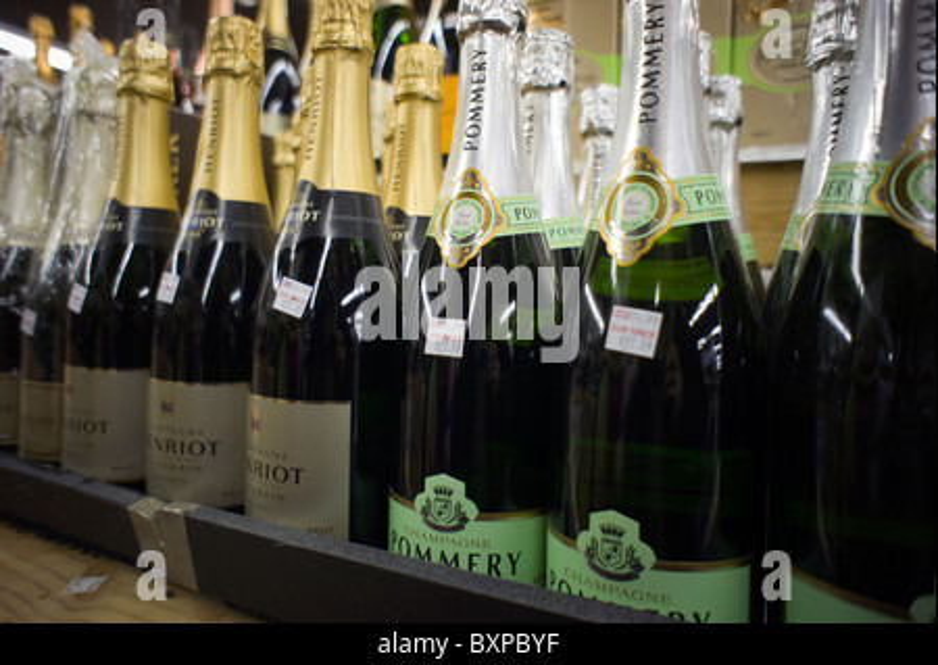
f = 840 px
Find the depth of the crest emblem on label at (636,207). (Unit: centimeters) Round it. -> ~39 cm.
I'd like to know the distance between the bottle label at (645,574) and the white price tag at (634,332). (Unit: centimeters) Round it. -> ~10 cm.
Which is closest to the camera between the dark glass bottle at (213,288) and the white bottle label at (299,463)? -> The white bottle label.
The bottle neck at (488,115) vs the bottle label at (645,574): how much deeper into the scene is the first, in centimeters? Round it. -> ~10 cm.
